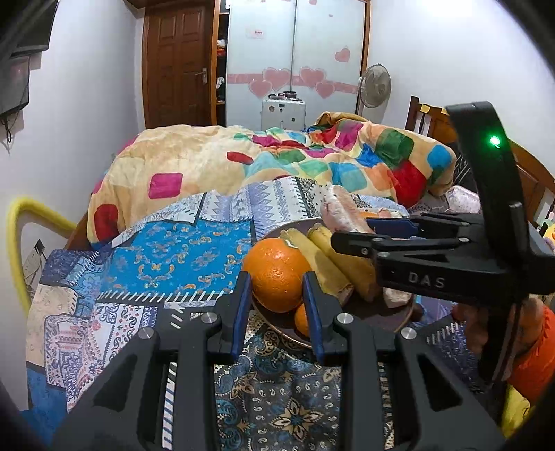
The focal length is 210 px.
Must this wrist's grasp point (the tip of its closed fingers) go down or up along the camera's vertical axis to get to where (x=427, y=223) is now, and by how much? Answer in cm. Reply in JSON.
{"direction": "up", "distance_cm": 3.5}

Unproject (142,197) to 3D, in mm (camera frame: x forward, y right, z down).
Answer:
(467, -349, -69)

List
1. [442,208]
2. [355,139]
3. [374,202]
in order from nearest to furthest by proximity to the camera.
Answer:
1. [374,202]
2. [442,208]
3. [355,139]

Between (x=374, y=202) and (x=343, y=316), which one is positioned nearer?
(x=343, y=316)

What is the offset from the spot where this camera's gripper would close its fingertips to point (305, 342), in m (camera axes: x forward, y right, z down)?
(0.024, 0.022, 0.063)

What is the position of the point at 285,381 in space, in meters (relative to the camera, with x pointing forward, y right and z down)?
(0.143, 0.006, 0.131)

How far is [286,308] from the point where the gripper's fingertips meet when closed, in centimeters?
5.3

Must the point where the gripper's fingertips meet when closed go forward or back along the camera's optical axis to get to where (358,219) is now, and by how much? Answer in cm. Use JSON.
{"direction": "forward", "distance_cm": 5.3}

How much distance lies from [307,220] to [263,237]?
7.4 cm

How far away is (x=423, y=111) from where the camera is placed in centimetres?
117.9

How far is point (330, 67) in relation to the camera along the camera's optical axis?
1658 mm

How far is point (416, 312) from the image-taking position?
185mm

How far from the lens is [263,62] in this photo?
1549 millimetres

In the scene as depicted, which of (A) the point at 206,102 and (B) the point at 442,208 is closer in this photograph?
(B) the point at 442,208

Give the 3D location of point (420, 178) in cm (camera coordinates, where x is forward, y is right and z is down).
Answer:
(55.9, 45.4, -14.6)

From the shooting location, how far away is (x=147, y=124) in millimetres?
2055

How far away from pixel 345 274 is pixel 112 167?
70.2cm

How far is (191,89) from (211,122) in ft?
2.41

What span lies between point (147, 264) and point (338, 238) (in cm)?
23.6

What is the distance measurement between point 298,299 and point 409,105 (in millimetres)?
1898

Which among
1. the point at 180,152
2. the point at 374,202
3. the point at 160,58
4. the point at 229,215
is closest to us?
the point at 229,215

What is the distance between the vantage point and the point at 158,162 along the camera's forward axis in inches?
20.80

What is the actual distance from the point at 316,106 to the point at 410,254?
217.1 cm

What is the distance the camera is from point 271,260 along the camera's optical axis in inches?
6.53

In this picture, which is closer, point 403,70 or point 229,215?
point 229,215

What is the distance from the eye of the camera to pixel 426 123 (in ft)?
3.91

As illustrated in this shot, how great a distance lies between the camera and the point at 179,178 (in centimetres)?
49.4
